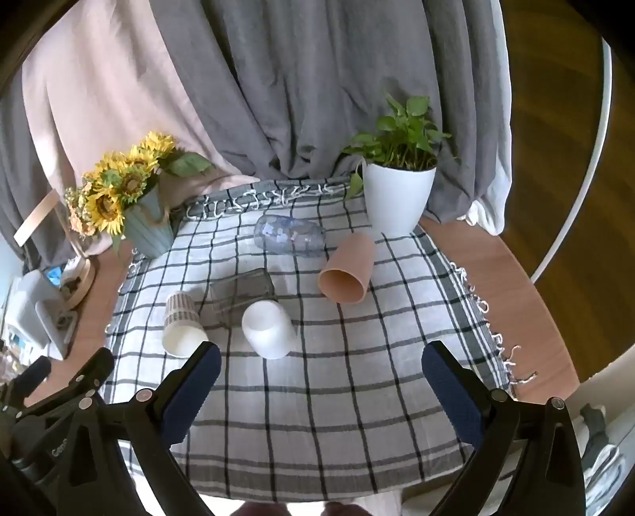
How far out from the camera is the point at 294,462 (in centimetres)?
23.1

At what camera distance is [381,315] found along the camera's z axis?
1.197ft

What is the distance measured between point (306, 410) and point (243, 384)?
9.6 centimetres

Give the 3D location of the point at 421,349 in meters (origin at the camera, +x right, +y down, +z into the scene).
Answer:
(0.145, 0.110, 0.321)

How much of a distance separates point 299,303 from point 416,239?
0.885 ft

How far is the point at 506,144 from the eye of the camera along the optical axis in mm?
347

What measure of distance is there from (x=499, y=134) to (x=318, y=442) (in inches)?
24.87

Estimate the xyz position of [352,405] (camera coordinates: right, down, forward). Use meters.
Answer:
(0.040, 0.169, 0.279)

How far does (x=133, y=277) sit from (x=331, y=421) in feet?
1.733

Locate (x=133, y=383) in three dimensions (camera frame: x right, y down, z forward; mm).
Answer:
(-320, 188, 293)

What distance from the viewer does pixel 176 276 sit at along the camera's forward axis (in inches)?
17.67

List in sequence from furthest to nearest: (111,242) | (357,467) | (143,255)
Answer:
(111,242), (143,255), (357,467)

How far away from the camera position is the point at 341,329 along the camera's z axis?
35.5 cm

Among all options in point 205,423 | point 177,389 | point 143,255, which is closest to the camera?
point 177,389

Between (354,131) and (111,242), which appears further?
(111,242)

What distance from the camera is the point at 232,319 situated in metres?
0.373

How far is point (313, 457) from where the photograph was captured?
23.5 centimetres

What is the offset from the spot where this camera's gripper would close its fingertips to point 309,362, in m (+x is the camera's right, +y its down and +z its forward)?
(-0.017, 0.087, 0.194)

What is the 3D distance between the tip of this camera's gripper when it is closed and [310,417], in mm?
205

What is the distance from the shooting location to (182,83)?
37.3cm

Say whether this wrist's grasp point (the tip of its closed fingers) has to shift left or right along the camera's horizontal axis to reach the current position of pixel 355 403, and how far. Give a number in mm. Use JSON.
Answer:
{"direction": "right", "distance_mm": 43}

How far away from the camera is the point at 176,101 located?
0.393m

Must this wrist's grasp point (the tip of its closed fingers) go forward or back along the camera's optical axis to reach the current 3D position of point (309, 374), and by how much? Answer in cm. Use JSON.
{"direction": "forward", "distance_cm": 18.2}

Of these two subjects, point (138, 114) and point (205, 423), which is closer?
point (205, 423)

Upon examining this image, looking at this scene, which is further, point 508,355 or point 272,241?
point 272,241

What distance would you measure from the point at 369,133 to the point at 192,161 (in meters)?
0.418

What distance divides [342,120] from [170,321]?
1.651ft
